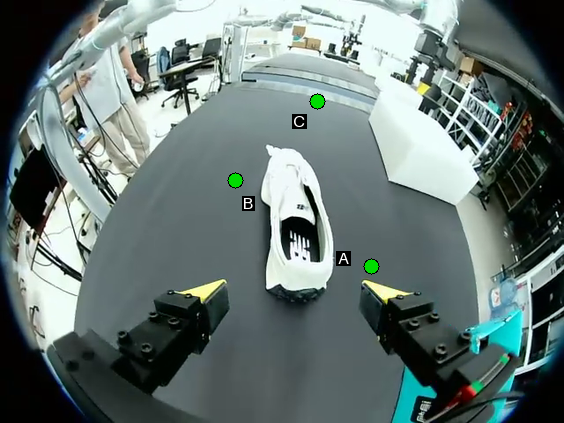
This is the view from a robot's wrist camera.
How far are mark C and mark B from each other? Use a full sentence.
Between mark C and mark B, the distance is 0.575 m.
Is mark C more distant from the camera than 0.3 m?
yes
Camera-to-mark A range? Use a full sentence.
Mark A appears at a camera distance of 0.309 m.
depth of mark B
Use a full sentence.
From the lens, mark B is about 0.371 m away.
